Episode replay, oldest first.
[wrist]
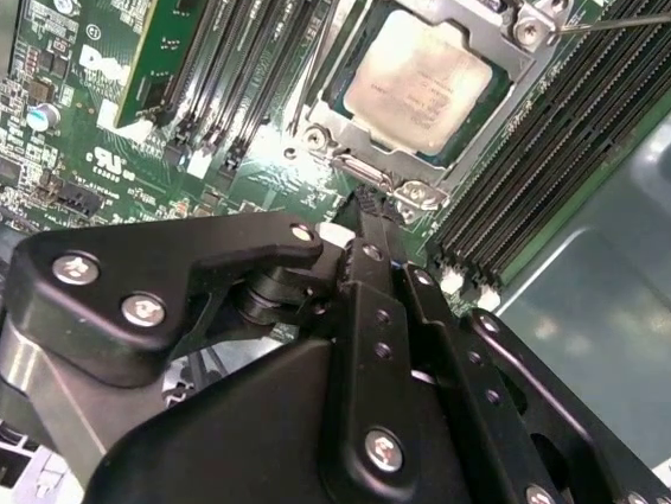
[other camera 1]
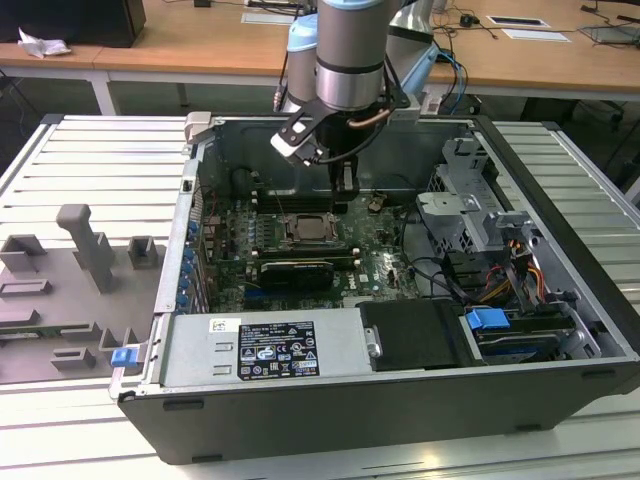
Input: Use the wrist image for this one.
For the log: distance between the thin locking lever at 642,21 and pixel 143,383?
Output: 18.7 cm
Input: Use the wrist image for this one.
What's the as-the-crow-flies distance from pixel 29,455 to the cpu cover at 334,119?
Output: 19.6 cm
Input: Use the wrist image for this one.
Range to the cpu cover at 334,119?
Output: 17.6 cm
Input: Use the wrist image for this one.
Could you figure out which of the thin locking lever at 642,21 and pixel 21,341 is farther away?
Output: the thin locking lever at 642,21
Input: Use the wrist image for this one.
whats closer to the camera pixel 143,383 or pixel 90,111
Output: pixel 143,383
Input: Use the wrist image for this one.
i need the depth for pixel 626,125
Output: 17.8 cm
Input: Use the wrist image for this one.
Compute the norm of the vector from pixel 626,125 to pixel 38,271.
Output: 19.7 cm
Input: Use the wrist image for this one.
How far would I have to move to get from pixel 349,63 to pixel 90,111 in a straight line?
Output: 10.3 cm
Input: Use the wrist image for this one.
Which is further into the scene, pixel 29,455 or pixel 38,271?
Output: pixel 29,455
